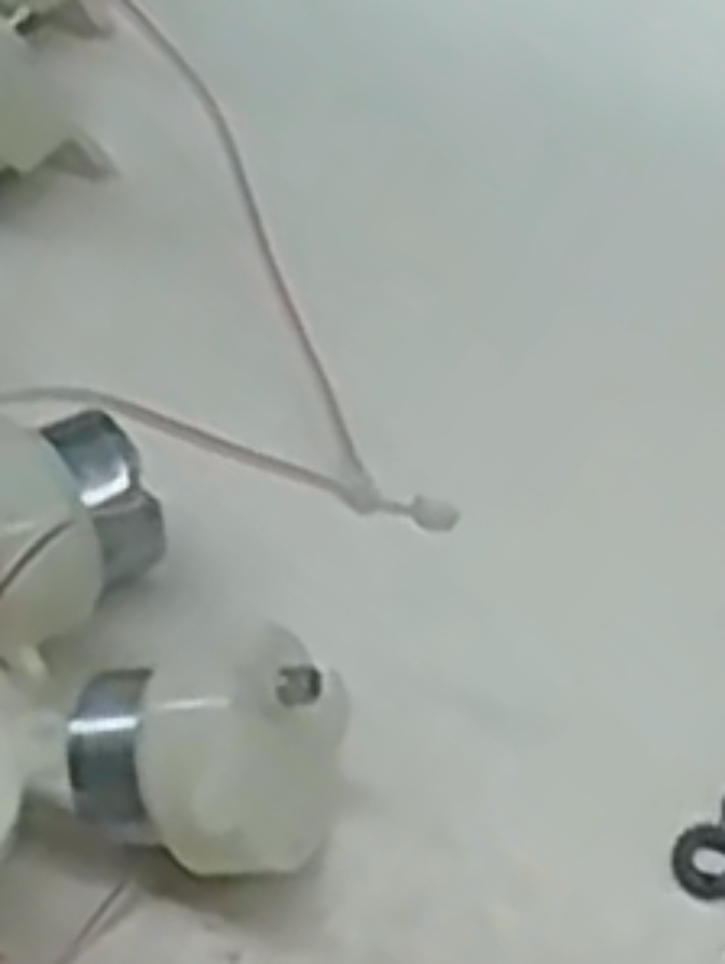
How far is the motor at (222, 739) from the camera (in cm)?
27.0
